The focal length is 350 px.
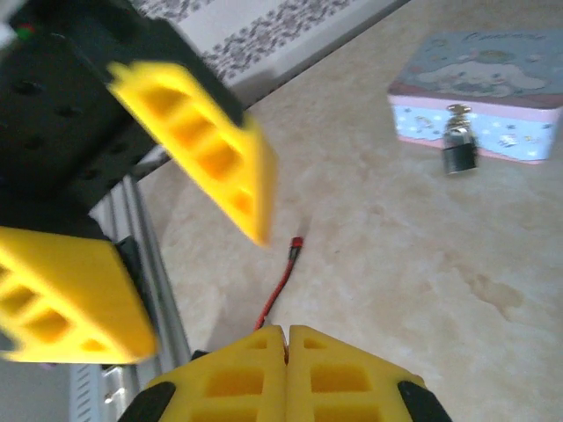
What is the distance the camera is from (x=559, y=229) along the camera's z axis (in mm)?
314

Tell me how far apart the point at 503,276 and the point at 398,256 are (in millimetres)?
94

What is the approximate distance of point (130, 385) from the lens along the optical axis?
38.3 cm

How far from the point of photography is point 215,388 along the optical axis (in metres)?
0.069

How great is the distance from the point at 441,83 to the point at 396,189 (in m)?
0.127

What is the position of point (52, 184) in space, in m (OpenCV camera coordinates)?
(-0.087, -0.012, 0.131)

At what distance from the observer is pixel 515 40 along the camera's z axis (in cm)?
37.9

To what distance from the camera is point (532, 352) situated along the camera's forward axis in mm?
266

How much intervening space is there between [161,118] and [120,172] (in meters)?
0.067

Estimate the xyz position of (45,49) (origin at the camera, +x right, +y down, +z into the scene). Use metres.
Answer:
(-0.072, -0.050, 0.104)

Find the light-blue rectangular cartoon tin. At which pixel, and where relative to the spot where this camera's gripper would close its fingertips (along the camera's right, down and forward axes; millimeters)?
[493,79], offset (219, -176, 263)

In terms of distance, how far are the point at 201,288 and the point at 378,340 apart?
223mm

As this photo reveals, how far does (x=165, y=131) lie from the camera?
9.8 cm

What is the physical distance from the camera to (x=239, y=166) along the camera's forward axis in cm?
10.3

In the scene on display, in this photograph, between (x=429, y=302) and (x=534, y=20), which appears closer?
(x=429, y=302)

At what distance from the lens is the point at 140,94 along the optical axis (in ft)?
0.317

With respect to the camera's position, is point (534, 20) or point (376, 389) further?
point (534, 20)

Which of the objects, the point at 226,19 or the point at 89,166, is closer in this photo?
the point at 89,166
